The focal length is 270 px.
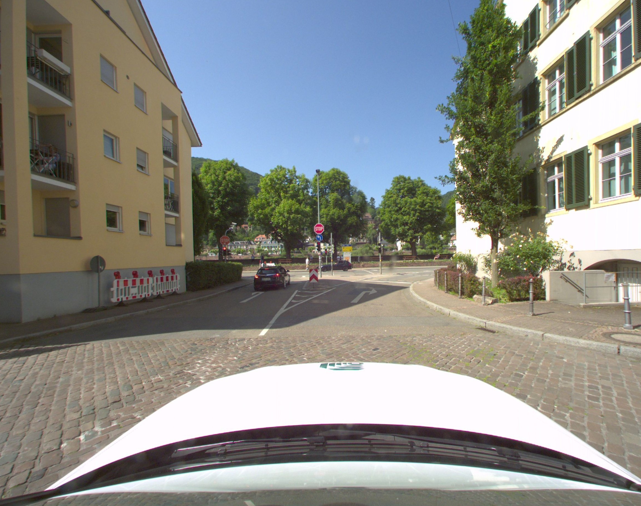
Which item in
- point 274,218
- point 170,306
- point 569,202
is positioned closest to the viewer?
point 569,202

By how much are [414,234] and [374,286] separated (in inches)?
1163

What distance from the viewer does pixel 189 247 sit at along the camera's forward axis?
61.5 ft

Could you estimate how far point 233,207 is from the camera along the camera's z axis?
42.8m

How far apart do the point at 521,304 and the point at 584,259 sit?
9.99 ft

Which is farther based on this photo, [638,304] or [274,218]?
[274,218]

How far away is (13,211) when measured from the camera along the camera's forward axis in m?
8.01

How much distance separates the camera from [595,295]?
7737mm

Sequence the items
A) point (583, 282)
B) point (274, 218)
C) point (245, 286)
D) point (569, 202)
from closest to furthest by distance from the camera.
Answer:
1. point (583, 282)
2. point (569, 202)
3. point (245, 286)
4. point (274, 218)

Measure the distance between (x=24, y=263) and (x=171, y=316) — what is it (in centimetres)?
399

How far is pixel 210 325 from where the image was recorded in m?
7.11

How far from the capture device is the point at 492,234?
10325 millimetres

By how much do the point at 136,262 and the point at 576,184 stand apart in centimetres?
1697

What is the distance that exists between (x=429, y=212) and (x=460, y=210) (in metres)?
34.0

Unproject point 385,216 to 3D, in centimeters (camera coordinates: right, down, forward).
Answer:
(1144, -625, 4646)

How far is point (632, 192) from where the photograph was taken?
6702mm

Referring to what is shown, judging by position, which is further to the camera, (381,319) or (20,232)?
(20,232)

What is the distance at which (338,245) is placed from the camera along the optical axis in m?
46.1

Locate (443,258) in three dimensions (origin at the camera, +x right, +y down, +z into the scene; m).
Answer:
(23.21, 1.12, 48.67)

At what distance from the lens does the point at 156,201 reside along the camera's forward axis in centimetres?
1361

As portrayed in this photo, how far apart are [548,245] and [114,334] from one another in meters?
12.9

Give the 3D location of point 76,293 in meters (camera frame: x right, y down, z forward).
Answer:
(-8.11, 1.35, 9.48)

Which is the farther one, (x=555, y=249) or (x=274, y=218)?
(x=274, y=218)
